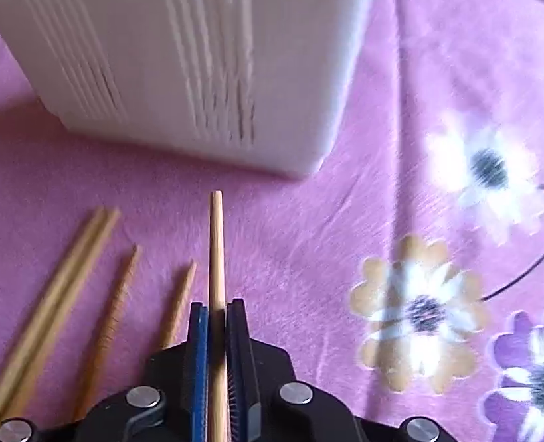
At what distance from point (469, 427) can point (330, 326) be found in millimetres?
74

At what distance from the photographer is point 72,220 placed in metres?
0.17

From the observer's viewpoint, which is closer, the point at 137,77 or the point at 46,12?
the point at 46,12

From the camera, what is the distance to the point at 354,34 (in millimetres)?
105

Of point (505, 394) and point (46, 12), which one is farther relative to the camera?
point (505, 394)

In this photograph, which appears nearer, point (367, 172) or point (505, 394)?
point (505, 394)

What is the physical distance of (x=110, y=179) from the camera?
17.5 centimetres

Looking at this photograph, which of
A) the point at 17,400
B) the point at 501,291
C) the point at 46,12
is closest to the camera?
the point at 46,12

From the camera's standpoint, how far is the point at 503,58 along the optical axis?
0.23 metres

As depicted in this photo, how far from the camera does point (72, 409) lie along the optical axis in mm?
132

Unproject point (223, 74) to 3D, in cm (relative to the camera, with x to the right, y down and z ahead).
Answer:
(-1.5, -4.8, 12.7)

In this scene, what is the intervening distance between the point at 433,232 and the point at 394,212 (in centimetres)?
2.0

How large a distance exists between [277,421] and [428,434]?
0.101 ft

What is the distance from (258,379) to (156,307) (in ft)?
0.26

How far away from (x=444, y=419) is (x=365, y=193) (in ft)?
0.33

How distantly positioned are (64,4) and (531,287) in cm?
21.9

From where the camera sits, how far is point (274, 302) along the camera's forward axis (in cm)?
15.5

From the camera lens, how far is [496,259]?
0.546 feet

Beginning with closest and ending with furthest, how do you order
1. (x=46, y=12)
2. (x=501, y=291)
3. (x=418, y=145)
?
(x=46, y=12)
(x=501, y=291)
(x=418, y=145)

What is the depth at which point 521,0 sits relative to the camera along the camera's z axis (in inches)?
10.44

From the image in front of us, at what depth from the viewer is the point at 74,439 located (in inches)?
2.41

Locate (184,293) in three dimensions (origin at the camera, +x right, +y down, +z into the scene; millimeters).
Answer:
(-34, 28, 154)

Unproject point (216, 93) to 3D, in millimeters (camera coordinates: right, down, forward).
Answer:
(-18, -44, 136)
